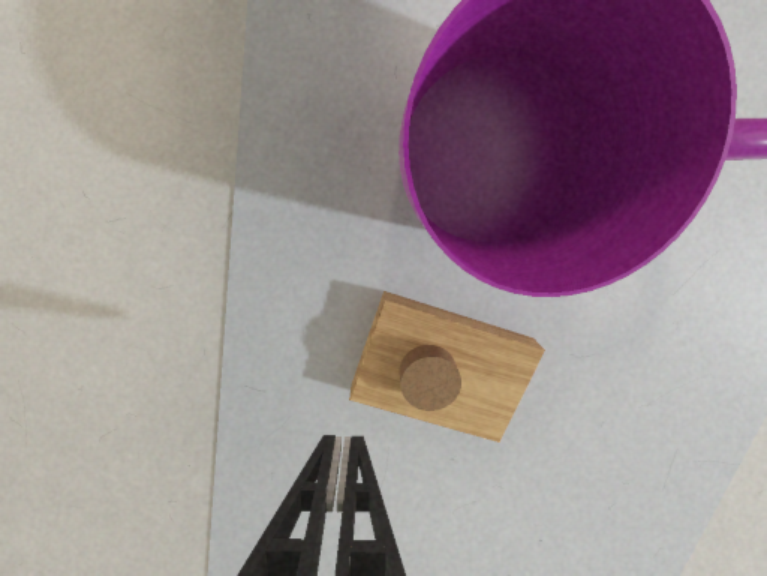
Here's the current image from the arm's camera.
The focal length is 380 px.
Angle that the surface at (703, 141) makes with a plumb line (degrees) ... 0
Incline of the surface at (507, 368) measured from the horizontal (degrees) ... 0
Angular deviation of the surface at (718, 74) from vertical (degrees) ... 0
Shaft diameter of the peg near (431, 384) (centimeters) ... 2.5
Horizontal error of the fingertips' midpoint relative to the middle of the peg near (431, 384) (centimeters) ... 3.3
